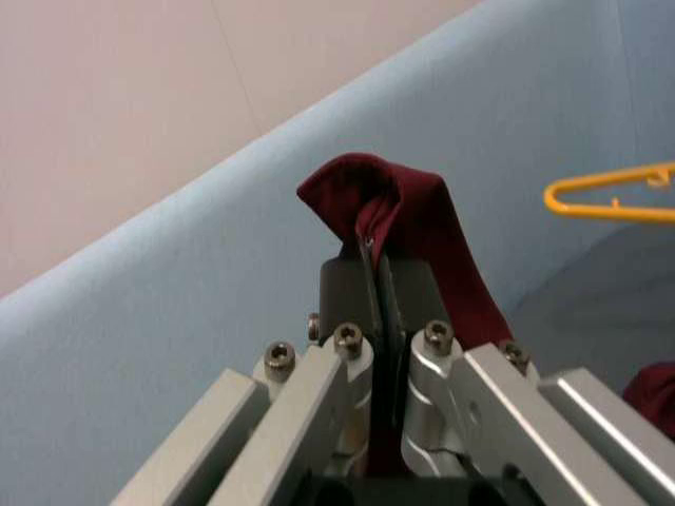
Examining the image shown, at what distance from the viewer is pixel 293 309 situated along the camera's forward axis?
51.7 centimetres

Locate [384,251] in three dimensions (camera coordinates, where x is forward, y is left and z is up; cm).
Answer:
(13.1, -1.9, 0.2)

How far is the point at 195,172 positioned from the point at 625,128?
0.747m

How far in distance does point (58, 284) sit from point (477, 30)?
0.673m

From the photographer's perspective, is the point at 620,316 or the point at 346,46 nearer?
the point at 620,316

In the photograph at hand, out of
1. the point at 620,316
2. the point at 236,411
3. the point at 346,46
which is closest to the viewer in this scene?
the point at 236,411

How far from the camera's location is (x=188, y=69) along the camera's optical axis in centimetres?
54.8

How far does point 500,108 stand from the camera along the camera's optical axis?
54.5 cm

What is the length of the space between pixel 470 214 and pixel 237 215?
1.210 ft

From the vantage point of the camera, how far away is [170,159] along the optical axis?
22.27 inches

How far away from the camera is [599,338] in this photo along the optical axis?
428mm

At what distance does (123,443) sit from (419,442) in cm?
52.7

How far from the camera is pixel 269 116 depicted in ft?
1.968

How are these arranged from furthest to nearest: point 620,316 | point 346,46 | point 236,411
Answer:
point 346,46, point 620,316, point 236,411

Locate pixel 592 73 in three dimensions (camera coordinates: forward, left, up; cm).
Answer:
(56.7, -43.5, 23.2)

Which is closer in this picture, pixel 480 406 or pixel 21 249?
pixel 480 406

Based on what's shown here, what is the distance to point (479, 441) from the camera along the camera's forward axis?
8.0 cm

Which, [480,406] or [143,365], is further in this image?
[143,365]

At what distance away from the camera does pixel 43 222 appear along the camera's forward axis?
0.525 m

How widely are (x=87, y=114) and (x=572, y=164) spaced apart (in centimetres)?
79.5

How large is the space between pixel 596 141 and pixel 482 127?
225 millimetres

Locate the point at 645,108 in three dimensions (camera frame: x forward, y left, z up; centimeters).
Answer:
(56.2, -52.0, 18.6)

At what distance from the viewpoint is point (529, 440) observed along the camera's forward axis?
64mm
